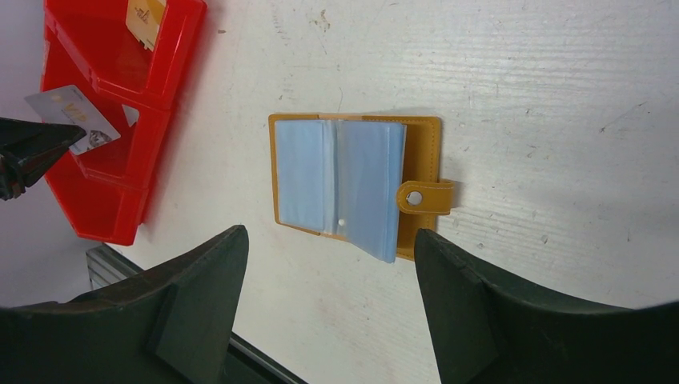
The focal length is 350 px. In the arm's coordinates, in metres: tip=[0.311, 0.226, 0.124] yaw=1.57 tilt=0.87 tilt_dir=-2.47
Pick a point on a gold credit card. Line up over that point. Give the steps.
Gold credit card: at (138, 19)
Going straight down, the gripper lands at: (409, 197)
Offset right in the picture ≈ -0.364 m
Offset up in the picture ≈ 0.157 m
Picture right, in the arm's axes = (cos(yaw), sin(yaw)) = (cos(1.57), sin(1.57)) = (0.001, 1.000)
Picture up, in the arm's axes = (-sin(yaw), cos(yaw)) = (-1.000, 0.001)
Move = offset right · picture right + offset up · picture up = -0.364 · (0.001, 1.000) + 0.157 · (-1.000, 0.001) = (-0.157, -0.364) m
New position = tip + move = (0.311, 0.226) + (-0.157, -0.364) = (0.154, -0.138) m
Distance to move = √((-0.157)² + (-0.364)²) = 0.396 m
Lined up before the move (within 0.02 m)? 0.396 ≥ 0.02, so no
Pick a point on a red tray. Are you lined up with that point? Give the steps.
Red tray: at (98, 59)
Going straight down, the gripper lands at: (409, 197)
Offset right in the picture ≈ -0.338 m
Offset up in the picture ≈ 0.103 m
Picture right, in the arm's axes = (cos(yaw), sin(yaw)) = (cos(1.57), sin(1.57)) = (0.001, 1.000)
Picture up, in the arm's axes = (-sin(yaw), cos(yaw)) = (-1.000, 0.001)
Move = offset right · picture right + offset up · picture up = -0.338 · (0.001, 1.000) + 0.103 · (-1.000, 0.001) = (-0.103, -0.338) m
New position = tip + move = (0.311, 0.226) + (-0.103, -0.338) = (0.208, -0.112) m
Distance to move = √((-0.103)² + (-0.338)²) = 0.353 m
Lined up (within 0.02 m)? 0.353 ≥ 0.02, so no
